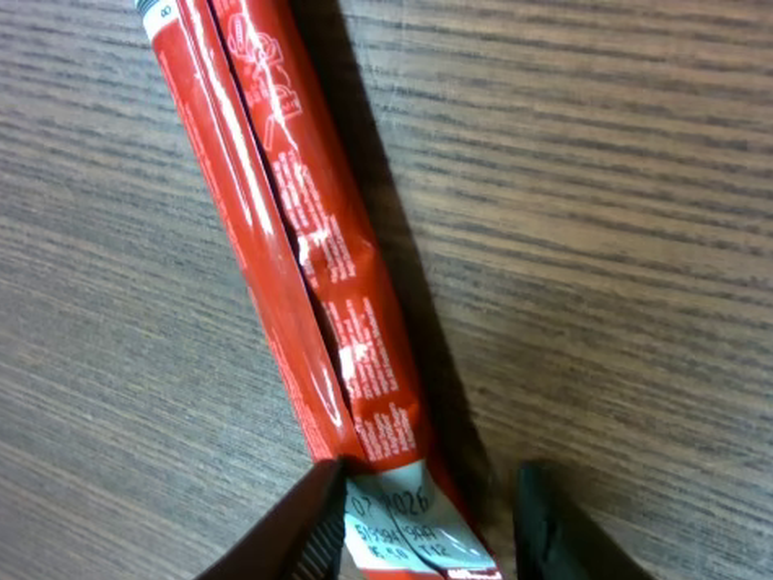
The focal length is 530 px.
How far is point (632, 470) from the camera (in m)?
0.09
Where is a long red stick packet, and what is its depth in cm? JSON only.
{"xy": [227, 41], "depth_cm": 8.3}
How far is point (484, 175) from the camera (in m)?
0.09
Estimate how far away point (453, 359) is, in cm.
9.6
